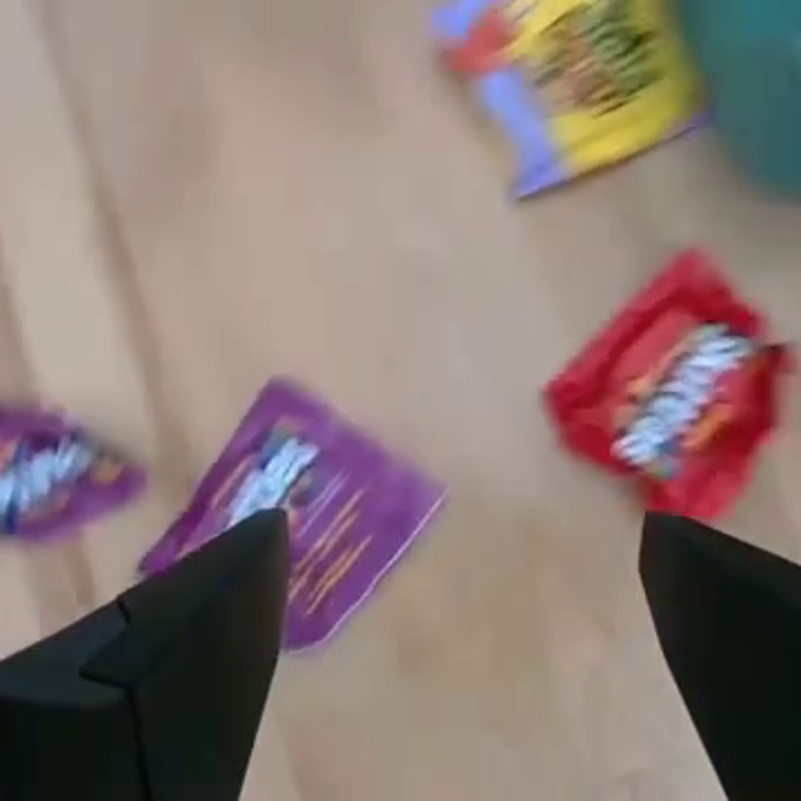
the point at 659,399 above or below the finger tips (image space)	above
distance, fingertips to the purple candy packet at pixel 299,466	14.6 centimeters
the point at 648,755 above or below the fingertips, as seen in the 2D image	below
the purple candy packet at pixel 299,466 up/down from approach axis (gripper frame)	down by 5.1 centimeters
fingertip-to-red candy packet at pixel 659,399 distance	14.7 centimeters
